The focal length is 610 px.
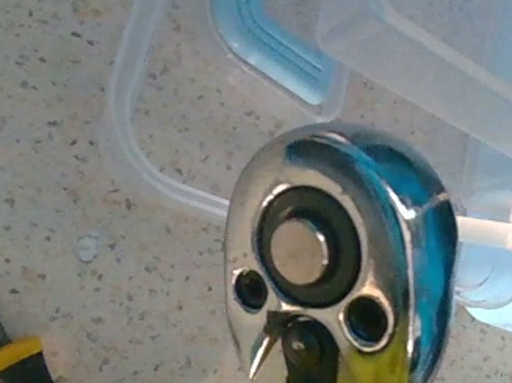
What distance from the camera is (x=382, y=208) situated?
0.06m

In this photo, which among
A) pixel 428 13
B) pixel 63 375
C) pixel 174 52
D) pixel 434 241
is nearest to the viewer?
pixel 434 241

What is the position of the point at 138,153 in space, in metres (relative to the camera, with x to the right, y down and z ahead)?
(-0.038, -0.012, 0.210)

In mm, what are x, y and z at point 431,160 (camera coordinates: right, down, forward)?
(80, -14, 273)

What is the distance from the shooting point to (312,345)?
0.07 m

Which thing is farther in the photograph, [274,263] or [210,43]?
[210,43]

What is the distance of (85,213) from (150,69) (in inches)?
2.16

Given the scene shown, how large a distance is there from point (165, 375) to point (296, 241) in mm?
150

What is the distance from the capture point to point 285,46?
0.24 metres

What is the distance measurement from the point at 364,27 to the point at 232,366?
144 millimetres

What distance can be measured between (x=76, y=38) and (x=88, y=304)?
3.36 inches

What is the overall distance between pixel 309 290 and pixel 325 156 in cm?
1.5

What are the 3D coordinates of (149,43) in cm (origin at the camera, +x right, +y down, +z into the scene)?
(-3.6, -5.0, 21.9)

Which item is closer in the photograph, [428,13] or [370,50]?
[370,50]

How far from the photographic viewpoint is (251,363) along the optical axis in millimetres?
74

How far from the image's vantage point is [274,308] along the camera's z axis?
0.07m

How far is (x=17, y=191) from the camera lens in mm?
191

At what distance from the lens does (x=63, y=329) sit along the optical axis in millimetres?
190

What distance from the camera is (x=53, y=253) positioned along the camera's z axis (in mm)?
193

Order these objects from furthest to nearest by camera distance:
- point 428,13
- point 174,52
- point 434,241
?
1. point 428,13
2. point 174,52
3. point 434,241

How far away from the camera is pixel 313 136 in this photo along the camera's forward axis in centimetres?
6.9

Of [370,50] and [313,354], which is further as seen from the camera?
[370,50]

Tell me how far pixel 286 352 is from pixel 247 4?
7.46 inches
